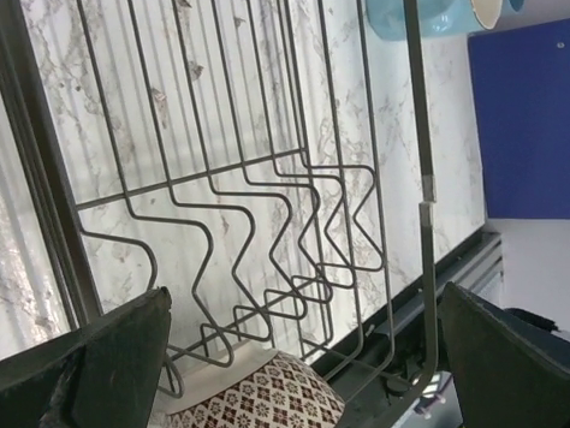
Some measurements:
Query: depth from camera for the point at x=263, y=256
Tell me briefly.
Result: The depth of the point at x=263, y=256 is 38.6 centimeters.
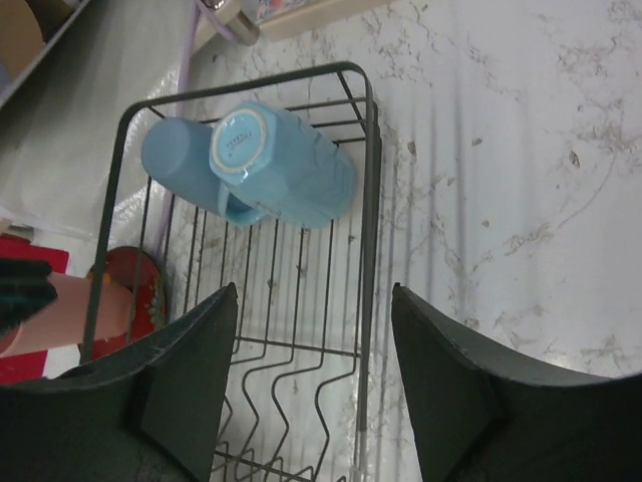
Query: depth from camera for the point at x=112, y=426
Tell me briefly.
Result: The depth of the point at x=112, y=426 is 6.0 centimeters.
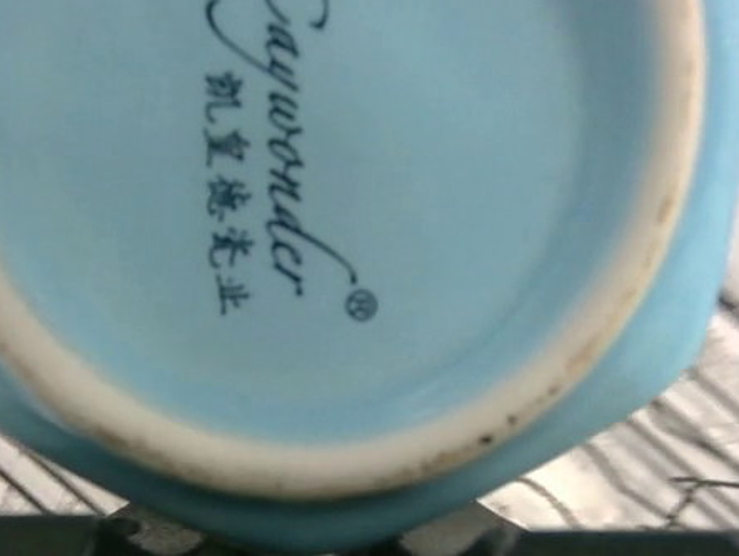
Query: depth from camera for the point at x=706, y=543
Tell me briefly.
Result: The depth of the point at x=706, y=543 is 3.5 centimeters.
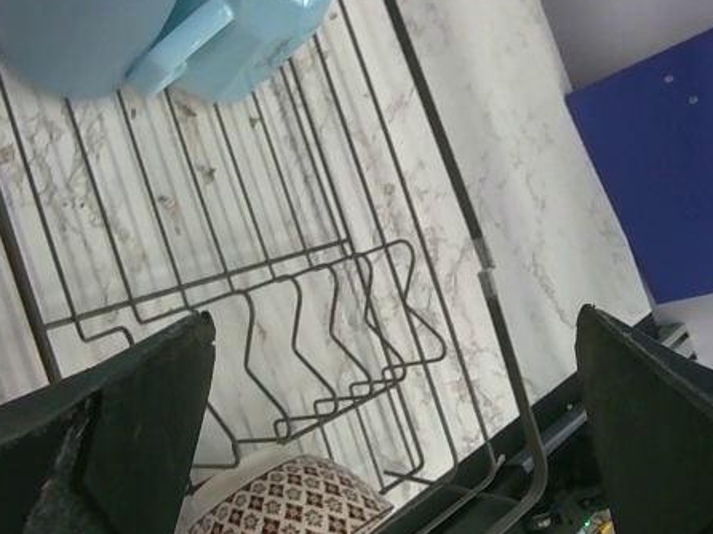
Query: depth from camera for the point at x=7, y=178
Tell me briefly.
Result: The depth of the point at x=7, y=178 is 34.9 centimeters.
